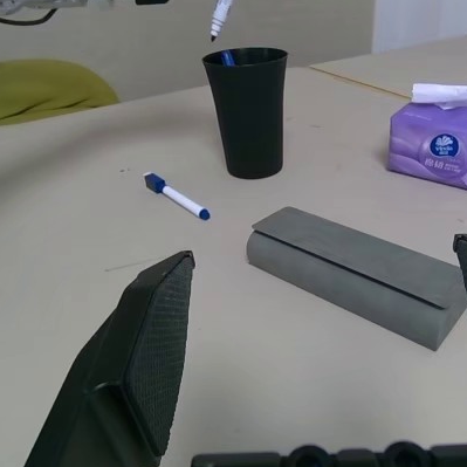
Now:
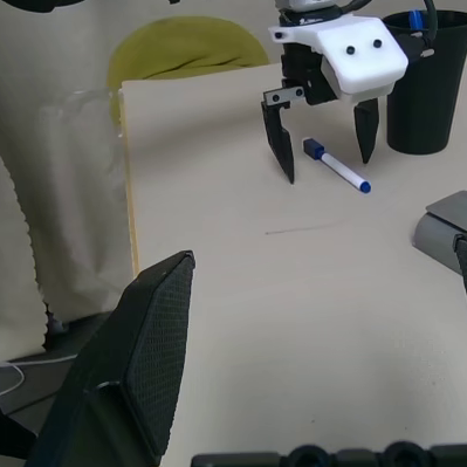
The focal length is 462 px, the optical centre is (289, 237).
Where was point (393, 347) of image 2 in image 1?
[226, 358]
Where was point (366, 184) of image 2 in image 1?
[205, 211]
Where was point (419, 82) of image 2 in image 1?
[246, 113]
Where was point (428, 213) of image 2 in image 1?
[255, 231]
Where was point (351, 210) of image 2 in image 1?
[190, 237]
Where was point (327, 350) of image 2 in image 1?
hidden
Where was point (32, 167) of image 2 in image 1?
out of view
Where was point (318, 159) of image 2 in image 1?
[160, 192]
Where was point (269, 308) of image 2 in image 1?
hidden
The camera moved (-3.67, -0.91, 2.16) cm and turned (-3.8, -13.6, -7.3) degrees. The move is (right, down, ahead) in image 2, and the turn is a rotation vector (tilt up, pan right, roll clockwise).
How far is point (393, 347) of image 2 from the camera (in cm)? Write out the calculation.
In image 1: (226, 358)
Lens distortion: small
With the camera's turn undone = (226, 358) rotated by (3.8, 13.6, 7.3) degrees = (323, 323)
Disparity in x = 323 - 393 = -70 px
Pixels from centre = 323 - 289 = 34 px
Depth = (focal length · move right - pixels from centre · move ahead) / disparity = (462 · (-3.67) - 34 · 2.16) / (-70) = (-1695.54 - 73.44) / (-70) = -1768.98 / (-70) = 25.3 cm
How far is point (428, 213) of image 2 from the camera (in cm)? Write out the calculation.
In image 1: (255, 231)
Lens distortion: small
With the camera's turn undone = (255, 231) rotated by (3.8, 13.6, 7.3) degrees = (368, 203)
Disparity in x = 368 - 428 = -60 px
Pixels from centre = 368 - 289 = 79 px
Depth = (focal length · move right - pixels from centre · move ahead) / disparity = (462 · (-3.67) - 79 · 2.16) / (-60) = (-1695.54 - 170.64) / (-60) = -1866.18 / (-60) = 31.1 cm
